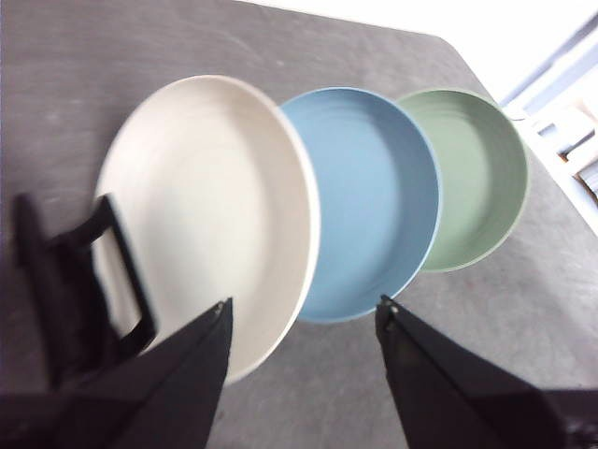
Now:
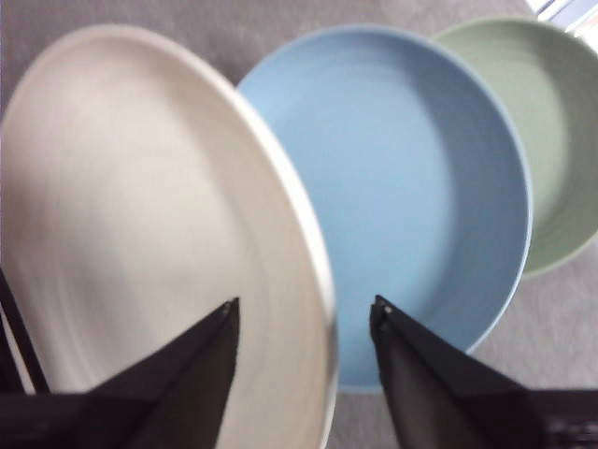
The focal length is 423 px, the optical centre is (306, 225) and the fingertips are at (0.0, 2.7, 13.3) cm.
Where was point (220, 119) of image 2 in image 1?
[270, 133]
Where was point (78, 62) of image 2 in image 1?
[184, 91]
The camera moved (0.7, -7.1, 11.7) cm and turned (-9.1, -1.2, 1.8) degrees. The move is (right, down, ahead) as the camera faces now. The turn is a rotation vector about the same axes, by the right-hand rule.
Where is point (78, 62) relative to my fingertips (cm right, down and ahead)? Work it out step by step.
Same point in image 1: (184, 91)
Lens distortion: small
Corrected for the turn = (184, 91) rotated by (9.1, 1.2, -1.8) degrees = (180, 18)
Shift in x = 180 - 78 = 102 px
Pixels from centre = 180 - 306 = -126 px
Depth = (focal length * move right - pixels from centre * move ahead) / shift = (423 * 0.7 - (-126) * 11.7) / 102 = (296.1 - (-1474.2)) / 102 = 1770.3 / 102 = 17.4 cm
Right of the camera = (x - centre x) * depth / focal length = (78 - 306) * 17.4 / 423 = -9.4 cm
Down from the camera = (y - centre y) * depth / focal length = (62 - 225) * 17.4 / 423 = -6.7 cm
From the fingertips = (right, down, depth) - fingertips = (-9.4, -6.7, 17.4) - (0.0, 2.7, 13.3) = (-9.4, -9.4, 4.1) cm
Is that point where the fingertips would close? no
